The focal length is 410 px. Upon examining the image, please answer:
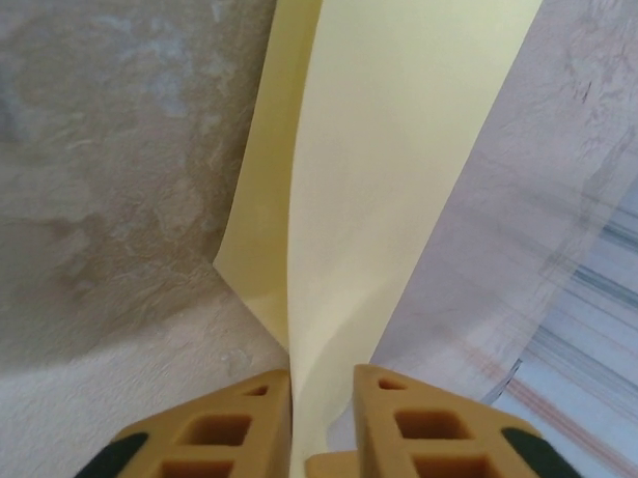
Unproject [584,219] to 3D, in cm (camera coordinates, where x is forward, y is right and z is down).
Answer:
(40.2, 26.6, -2.0)

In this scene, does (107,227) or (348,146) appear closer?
(107,227)

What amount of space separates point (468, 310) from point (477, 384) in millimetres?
252

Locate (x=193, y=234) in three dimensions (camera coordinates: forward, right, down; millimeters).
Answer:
(89, -28, -1)

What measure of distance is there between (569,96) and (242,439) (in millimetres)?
216

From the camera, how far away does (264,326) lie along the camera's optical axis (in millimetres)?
124

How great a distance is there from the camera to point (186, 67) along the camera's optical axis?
0.227 feet

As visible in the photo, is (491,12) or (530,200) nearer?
(491,12)

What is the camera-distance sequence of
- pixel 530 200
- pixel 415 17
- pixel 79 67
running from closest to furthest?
1. pixel 79 67
2. pixel 415 17
3. pixel 530 200

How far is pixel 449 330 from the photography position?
0.27 meters

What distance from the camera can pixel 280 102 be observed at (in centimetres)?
8.1

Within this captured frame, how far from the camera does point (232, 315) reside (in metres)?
0.11

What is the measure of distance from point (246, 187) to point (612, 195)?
48.9 centimetres

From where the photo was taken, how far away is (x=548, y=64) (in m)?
0.17

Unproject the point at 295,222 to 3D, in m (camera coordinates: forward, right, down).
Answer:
(0.094, -0.006, -0.004)

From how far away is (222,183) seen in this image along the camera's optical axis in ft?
0.28

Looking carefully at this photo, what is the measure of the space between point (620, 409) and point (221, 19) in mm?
731

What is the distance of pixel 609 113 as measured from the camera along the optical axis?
264 mm

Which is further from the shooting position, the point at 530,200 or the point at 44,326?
the point at 530,200

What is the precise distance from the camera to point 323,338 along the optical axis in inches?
4.39

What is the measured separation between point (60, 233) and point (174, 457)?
42 mm

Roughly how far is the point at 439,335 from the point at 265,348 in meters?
0.16

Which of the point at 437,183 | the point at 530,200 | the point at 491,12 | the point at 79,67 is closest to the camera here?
the point at 79,67
